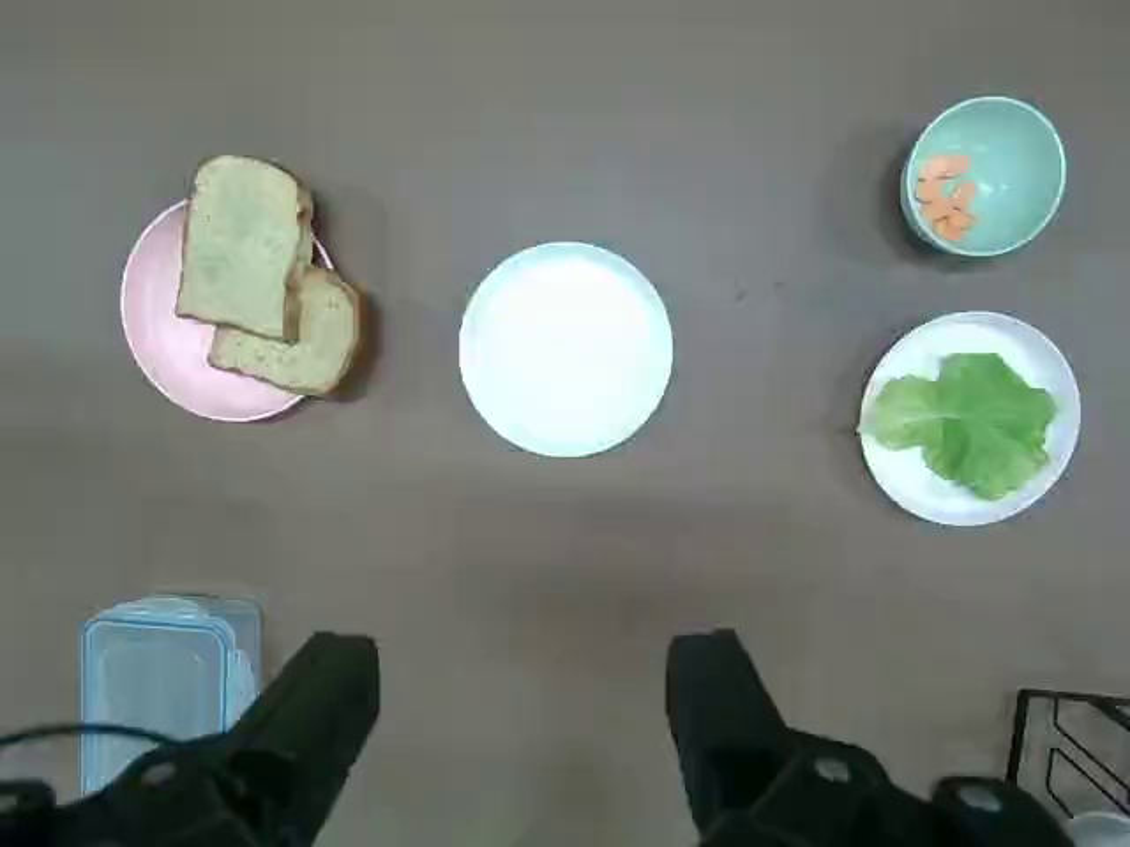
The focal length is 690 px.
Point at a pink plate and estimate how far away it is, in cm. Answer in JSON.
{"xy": [159, 353], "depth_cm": 61.5}
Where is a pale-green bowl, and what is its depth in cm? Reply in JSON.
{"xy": [1033, 142], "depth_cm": 54.1}
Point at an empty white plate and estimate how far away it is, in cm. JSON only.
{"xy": [565, 350], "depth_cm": 59.8}
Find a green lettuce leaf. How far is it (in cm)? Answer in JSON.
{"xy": [973, 413], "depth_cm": 58.2}
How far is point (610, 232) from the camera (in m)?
0.60
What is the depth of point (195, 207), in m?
0.57
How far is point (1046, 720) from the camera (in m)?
0.62
